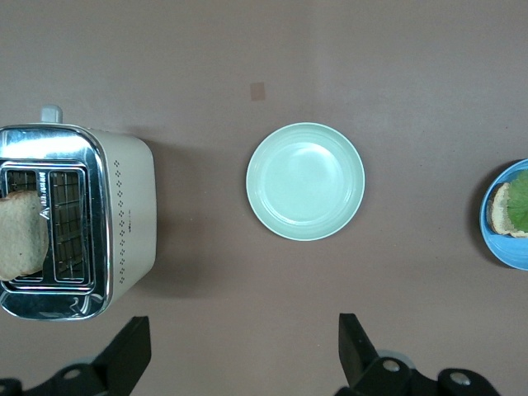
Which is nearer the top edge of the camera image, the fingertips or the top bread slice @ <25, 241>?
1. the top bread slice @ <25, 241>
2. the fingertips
1

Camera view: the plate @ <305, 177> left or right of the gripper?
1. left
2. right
2

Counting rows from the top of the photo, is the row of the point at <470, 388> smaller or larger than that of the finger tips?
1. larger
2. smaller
1

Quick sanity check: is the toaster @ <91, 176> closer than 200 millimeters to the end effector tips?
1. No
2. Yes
1

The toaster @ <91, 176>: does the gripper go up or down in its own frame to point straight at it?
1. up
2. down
1

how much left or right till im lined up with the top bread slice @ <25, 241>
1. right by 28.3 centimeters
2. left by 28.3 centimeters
2

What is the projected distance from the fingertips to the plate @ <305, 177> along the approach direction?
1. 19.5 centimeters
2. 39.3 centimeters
2

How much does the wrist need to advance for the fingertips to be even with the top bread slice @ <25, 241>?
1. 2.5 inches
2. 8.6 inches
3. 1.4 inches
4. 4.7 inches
2

